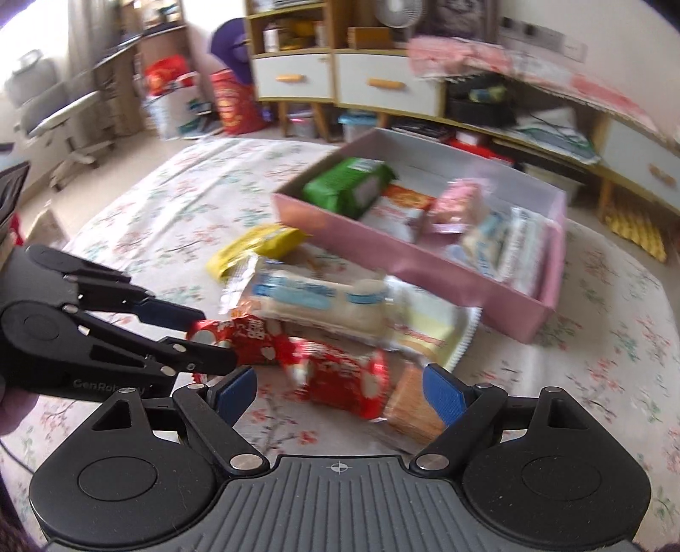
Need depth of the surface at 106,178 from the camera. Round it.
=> Maybe 136 cm.
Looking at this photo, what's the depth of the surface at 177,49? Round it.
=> The camera is 132 cm from the surface at 177,49.
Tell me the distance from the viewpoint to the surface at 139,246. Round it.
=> Maybe 32 cm.
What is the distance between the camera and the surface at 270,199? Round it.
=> 35 cm, roughly.
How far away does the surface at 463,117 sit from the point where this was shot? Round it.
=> It's 83 cm away.
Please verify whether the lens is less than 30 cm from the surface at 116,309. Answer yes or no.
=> Yes
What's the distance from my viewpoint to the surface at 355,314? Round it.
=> 21 cm.
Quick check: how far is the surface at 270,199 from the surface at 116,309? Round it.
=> Straight line: 23 cm.
